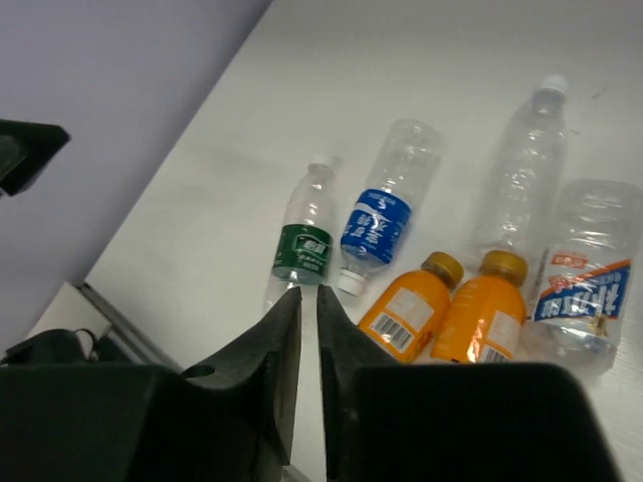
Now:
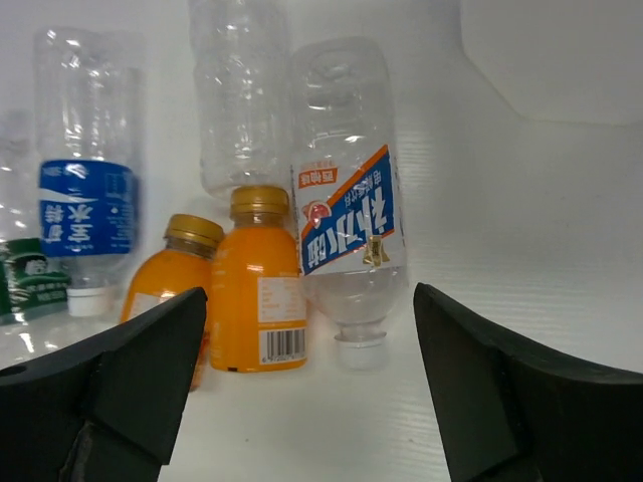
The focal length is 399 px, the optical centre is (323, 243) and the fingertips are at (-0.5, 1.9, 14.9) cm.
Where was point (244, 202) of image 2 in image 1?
[497, 260]
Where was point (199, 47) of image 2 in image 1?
[507, 157]
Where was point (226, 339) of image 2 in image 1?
[456, 340]
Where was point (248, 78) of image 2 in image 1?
[523, 187]
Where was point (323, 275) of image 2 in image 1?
[551, 325]
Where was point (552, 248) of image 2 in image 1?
out of view
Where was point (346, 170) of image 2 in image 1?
[592, 264]
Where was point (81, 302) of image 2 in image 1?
[348, 281]
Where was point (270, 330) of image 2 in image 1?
[492, 348]
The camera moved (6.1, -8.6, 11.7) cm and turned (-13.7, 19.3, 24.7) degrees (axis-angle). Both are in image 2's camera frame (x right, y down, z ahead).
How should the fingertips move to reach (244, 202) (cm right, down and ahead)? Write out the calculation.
Same point in image 1: (497, 260)
Lens distortion: small
With the camera's turn undone = (497, 260) rotated by (13.7, -19.3, -24.7) degrees = (331, 124)
Disparity in x = 331 - 244 = 87 px
Pixels from centre = 331 - 323 = 8 px
Depth = (focal length * move right - pixels from centre * move ahead) / disparity = (399 * 6.1 - 8 * 11.7) / 87 = (2433.9 - 93.6) / 87 = 2340.3 / 87 = 26.9 cm
Right of the camera = (x - centre x) * depth / focal length = (244 - 323) * 26.9 / 399 = -5.3 cm
Down from the camera = (y - centre y) * depth / focal length = (202 - 243) * 26.9 / 399 = -2.8 cm
From the fingertips = (right, down, depth) - fingertips = (-5.3, -2.8, 26.9) - (-0.5, 1.9, 14.9) = (-4.8, -4.7, 12.0) cm
Would the fingertips close on that exact spot? no
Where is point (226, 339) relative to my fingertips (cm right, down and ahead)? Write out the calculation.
Same point in image 1: (456, 340)
Lens distortion: small
With the camera's turn undone = (456, 340) rotated by (13.7, -19.3, -24.7) degrees = (326, 210)
Disparity in y = 210 - 339 = -129 px
Pixels from centre = 210 - 243 = -33 px
Depth = (focal length * move down - pixels from centre * move ahead) / disparity = (399 * (-8.6) - (-33) * 11.7) / (-129) = (-3431.4 - (-386.1)) / (-129) = -3045.3 / (-129) = 23.6 cm
Right of the camera = (x - centre x) * depth / focal length = (226 - 323) * 23.6 / 399 = -5.7 cm
Down from the camera = (y - centre y) * depth / focal length = (339 - 243) * 23.6 / 399 = 5.7 cm
From the fingertips = (right, down, depth) - fingertips = (-5.7, 5.7, 23.6) - (-0.5, 1.9, 14.9) = (-5.2, 3.8, 8.7) cm
Would the fingertips close on that exact spot? no
